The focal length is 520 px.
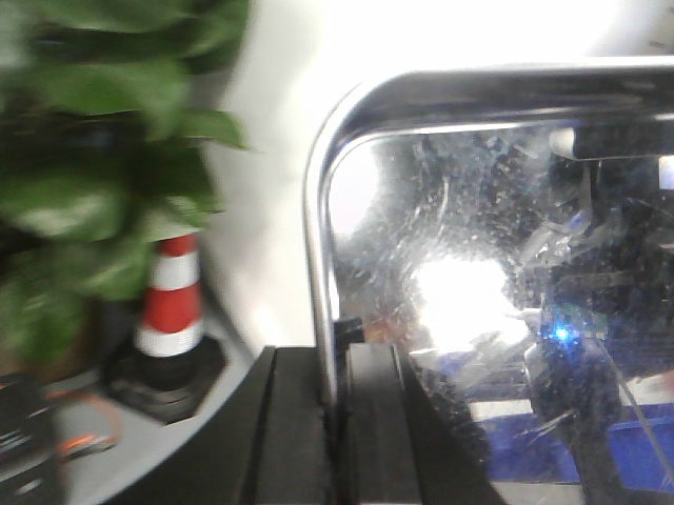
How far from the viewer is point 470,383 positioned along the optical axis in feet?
0.52

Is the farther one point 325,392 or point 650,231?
point 650,231

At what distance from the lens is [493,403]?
0.16 m

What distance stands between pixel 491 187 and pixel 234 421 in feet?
0.35

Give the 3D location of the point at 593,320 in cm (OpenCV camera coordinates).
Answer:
(8.3, 2.8, 16.3)

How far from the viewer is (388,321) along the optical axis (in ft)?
0.50

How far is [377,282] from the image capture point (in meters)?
0.15

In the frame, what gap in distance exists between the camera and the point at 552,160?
0.16 metres

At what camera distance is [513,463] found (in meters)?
0.16

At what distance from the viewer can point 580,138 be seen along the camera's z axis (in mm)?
163

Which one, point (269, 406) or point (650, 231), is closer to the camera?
point (269, 406)

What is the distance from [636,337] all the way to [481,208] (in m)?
0.07

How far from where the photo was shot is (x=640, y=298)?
0.17 metres

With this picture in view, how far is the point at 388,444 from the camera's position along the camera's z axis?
7.8 centimetres

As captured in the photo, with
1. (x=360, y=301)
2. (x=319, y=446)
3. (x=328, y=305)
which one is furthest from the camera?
(x=360, y=301)

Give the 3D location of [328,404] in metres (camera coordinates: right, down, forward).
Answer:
(0.000, 0.031, 0.092)

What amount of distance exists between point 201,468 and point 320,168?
0.07 m

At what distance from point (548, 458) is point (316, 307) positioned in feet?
0.33

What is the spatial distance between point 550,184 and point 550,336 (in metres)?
0.05

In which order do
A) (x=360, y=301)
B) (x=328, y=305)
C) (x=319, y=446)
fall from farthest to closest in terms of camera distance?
1. (x=360, y=301)
2. (x=328, y=305)
3. (x=319, y=446)

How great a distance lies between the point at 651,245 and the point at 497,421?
0.247ft

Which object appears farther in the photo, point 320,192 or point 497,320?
point 497,320

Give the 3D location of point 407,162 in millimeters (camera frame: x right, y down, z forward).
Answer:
(24, -20, 153)
